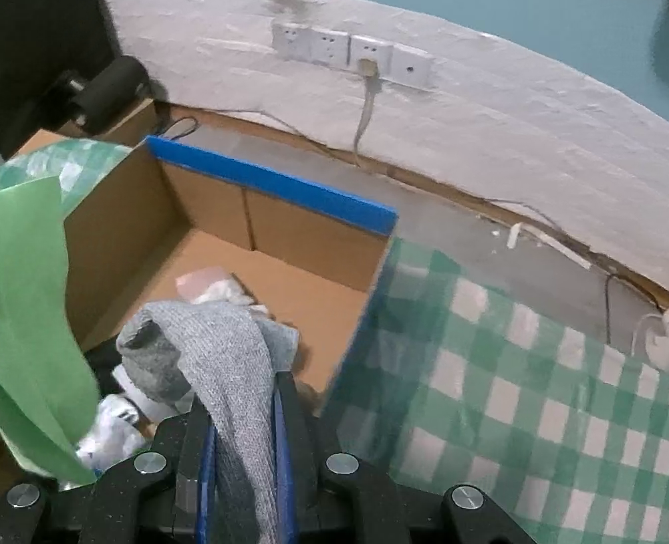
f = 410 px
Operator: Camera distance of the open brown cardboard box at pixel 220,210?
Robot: Its depth is about 35.5 cm.
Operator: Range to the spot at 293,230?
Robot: About 33.7 cm.
